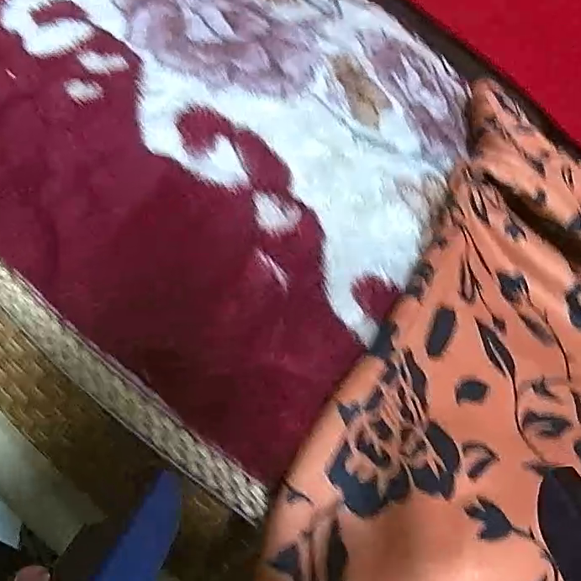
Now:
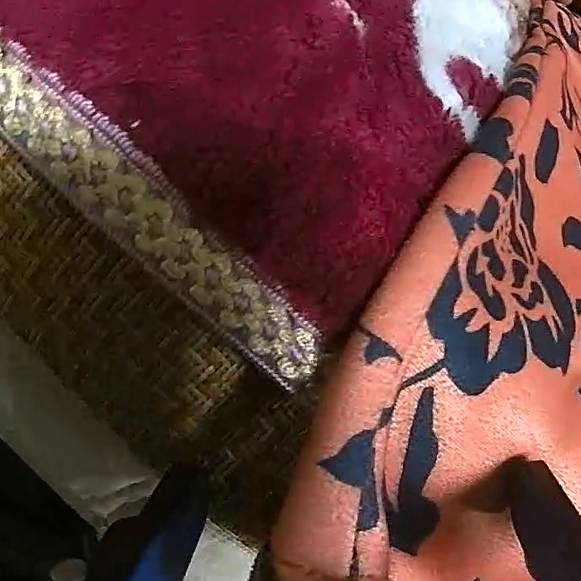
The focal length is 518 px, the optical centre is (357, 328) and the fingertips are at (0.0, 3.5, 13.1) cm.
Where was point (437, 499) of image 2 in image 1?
out of view
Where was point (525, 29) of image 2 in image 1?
[437, 218]
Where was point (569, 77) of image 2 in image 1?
[474, 254]
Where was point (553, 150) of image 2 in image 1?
[448, 328]
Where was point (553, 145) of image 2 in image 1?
[448, 324]
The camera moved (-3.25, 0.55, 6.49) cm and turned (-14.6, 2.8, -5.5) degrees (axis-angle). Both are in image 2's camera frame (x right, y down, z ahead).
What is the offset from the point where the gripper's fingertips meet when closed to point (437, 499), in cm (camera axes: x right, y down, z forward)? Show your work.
Match in image 1: out of view, so can't triangulate
Depth ≈ 10.8 cm
Right of the camera ≈ 1.8 cm
Down from the camera ≈ 3.7 cm
From the fingertips = (right, down, depth) - fingertips = (1.8, 3.7, 10.8) - (0.0, 3.5, 13.1) = (1.8, 0.2, -2.3) cm
Would closing now pinch that exact spot? yes
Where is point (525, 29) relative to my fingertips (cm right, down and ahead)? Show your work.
Match in image 1: (437, 218)
Lens distortion: too large to triangulate
Depth ≈ 18.2 cm
Right of the camera ≈ 7.1 cm
Down from the camera ≈ -12.5 cm
From the fingertips = (right, down, depth) - fingertips = (7.1, -12.5, 18.2) - (0.0, 3.5, 13.1) = (7.1, -16.0, 5.1) cm
Would closing now pinch that exact spot? no
